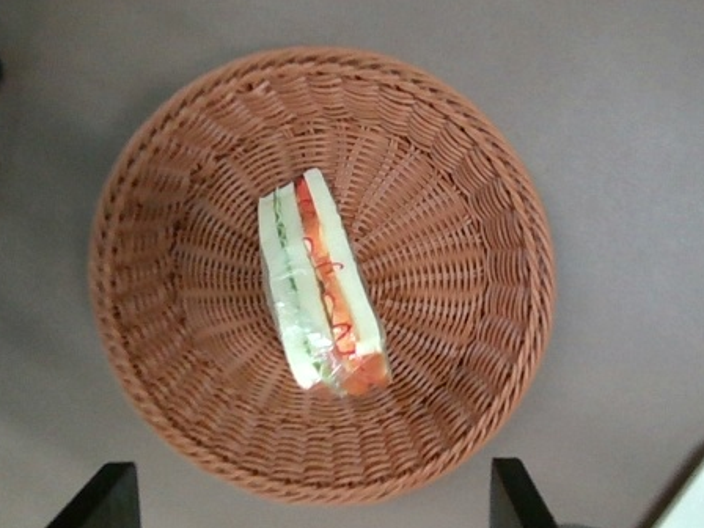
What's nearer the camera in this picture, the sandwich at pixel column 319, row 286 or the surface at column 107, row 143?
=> The sandwich at pixel column 319, row 286
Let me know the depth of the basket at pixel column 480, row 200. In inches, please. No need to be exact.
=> Approximately 15 inches
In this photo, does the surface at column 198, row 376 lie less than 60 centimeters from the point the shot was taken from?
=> Yep
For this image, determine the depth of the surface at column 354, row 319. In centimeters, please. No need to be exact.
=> Approximately 33 centimeters
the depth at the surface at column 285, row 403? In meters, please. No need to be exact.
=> Approximately 0.44 meters
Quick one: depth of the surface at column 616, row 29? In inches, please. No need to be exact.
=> Approximately 15 inches
